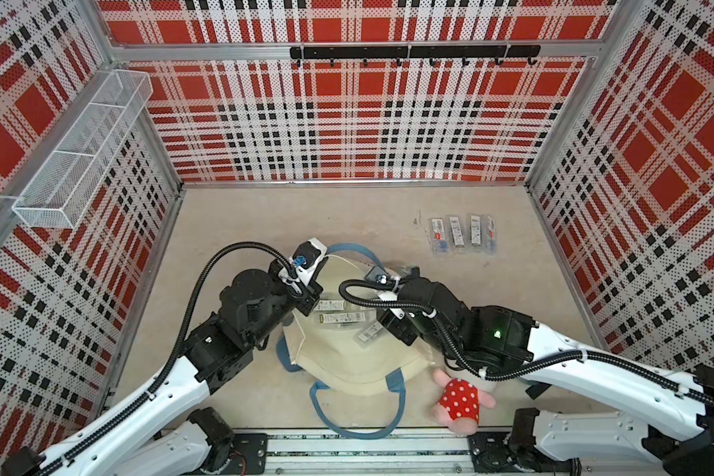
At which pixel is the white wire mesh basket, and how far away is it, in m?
(58, 196), 0.694 m
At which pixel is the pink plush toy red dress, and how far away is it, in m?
(461, 405), 0.752 m
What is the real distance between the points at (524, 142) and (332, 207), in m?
0.625
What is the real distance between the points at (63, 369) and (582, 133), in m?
1.367
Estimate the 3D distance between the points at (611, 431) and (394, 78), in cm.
85.6
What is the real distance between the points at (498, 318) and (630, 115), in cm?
68.8
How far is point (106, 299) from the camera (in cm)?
91.0
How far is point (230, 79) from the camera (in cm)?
99.4
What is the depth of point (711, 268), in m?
0.678
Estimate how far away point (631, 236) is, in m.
0.864
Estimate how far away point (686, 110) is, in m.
0.721
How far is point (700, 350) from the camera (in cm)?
70.0
